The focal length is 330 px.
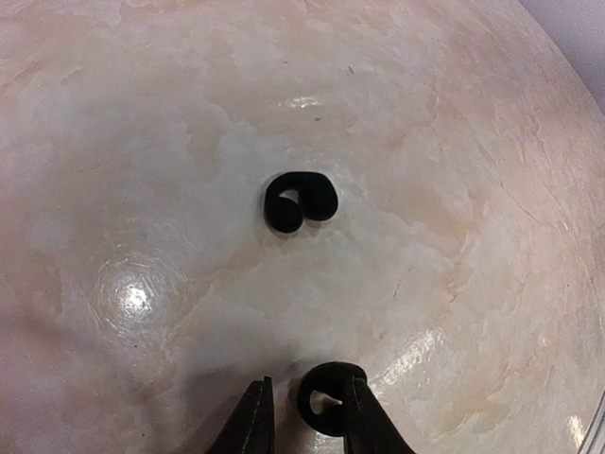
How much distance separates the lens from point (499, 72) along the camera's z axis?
241 mm

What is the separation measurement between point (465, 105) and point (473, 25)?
0.15 meters

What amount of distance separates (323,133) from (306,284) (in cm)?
6.7

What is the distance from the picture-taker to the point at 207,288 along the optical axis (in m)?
0.11

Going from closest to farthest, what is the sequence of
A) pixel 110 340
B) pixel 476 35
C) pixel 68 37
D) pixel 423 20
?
pixel 110 340, pixel 68 37, pixel 423 20, pixel 476 35

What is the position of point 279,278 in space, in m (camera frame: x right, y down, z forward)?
(-0.008, 0.018, 0.116)

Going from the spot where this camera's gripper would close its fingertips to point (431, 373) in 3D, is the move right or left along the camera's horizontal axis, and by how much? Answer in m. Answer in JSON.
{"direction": "right", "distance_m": 0.052}

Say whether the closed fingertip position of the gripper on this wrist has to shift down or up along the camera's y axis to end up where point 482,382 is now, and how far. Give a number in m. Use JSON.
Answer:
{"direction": "down", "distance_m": 0.022}

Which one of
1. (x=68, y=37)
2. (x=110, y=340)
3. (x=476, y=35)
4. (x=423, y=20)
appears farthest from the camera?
(x=476, y=35)

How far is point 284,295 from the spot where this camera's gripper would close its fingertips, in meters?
0.04

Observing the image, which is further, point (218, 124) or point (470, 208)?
point (470, 208)

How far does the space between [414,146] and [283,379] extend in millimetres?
126

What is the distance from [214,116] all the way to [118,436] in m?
0.12

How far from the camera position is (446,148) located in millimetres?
171

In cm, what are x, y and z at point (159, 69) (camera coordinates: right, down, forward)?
(-6.4, -7.0, 12.7)

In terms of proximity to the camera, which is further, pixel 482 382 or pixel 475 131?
pixel 475 131

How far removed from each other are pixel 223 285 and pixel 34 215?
0.244 ft

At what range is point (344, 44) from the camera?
0.17 meters

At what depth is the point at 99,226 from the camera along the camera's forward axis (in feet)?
0.33

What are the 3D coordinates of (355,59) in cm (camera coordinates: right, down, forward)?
(3.0, -9.5, 17.0)

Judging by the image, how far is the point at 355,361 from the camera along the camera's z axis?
0.12 metres

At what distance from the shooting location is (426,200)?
0.15 meters

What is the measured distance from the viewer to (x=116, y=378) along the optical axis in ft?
0.28

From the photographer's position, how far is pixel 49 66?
4.28 inches

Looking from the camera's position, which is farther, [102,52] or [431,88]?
[431,88]

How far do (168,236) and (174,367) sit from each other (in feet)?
0.14

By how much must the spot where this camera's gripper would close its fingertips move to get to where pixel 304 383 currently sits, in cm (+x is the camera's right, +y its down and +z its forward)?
(-0.1, 0.1, 0.8)
